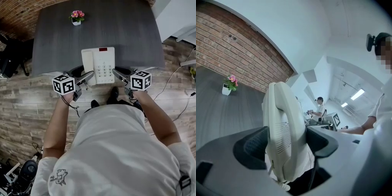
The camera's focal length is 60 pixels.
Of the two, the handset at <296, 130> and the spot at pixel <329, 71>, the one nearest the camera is the handset at <296, 130>.
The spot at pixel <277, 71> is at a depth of 0.9 meters.
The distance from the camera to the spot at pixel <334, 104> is 4.7 meters.
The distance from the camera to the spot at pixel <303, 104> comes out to 2.3 meters.
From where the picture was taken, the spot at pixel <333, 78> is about 2.7 meters away.
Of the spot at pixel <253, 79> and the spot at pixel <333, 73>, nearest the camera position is the spot at pixel <253, 79>.
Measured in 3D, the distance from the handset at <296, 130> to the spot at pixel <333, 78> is 3.5 meters.
